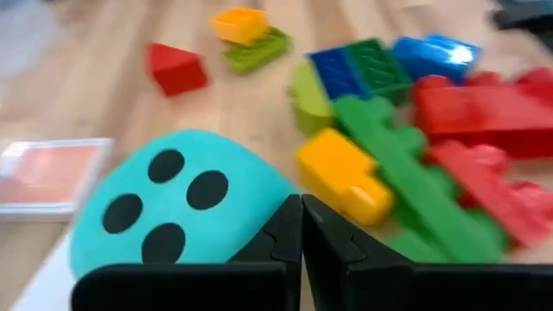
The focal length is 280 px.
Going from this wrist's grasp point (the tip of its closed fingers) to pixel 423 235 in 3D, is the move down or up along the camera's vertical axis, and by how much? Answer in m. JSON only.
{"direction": "down", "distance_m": 0.020}

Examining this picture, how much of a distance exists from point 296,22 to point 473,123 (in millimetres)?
220

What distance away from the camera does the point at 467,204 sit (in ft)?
0.48

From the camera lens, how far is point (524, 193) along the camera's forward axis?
0.14 m

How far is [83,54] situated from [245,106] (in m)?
0.25

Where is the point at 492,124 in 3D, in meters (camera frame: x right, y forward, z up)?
(0.127, 0.163, 0.020)

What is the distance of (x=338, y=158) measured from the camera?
166 mm

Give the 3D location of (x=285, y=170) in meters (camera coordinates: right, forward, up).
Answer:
(0.005, 0.205, -0.009)

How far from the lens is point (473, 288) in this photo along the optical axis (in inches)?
1.40

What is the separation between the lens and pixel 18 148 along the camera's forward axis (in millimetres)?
235

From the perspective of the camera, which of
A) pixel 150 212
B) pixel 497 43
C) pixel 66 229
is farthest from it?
pixel 497 43

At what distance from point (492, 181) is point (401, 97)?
0.09 m

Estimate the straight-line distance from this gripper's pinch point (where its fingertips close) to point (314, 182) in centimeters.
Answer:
6.5

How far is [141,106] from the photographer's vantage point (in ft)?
0.89

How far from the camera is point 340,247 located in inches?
2.53

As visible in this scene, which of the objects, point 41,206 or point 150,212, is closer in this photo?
point 150,212

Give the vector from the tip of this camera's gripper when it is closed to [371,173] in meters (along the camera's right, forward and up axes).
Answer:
(0.043, 0.052, 0.010)

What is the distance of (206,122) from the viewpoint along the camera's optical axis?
24.6cm

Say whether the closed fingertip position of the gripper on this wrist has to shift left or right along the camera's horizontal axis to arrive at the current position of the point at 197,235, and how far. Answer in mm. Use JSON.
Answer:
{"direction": "left", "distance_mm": 38}

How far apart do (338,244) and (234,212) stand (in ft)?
0.15

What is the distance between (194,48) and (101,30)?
0.17 metres

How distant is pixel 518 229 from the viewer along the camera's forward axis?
13.0cm

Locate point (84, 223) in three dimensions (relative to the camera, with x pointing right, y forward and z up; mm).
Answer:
(-79, 113, -27)

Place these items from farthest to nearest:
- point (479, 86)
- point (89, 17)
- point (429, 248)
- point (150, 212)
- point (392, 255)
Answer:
point (89, 17)
point (479, 86)
point (429, 248)
point (150, 212)
point (392, 255)

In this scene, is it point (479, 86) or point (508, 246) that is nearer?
point (508, 246)

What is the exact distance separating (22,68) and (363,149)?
42.1cm

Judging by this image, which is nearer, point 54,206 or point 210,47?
point 54,206
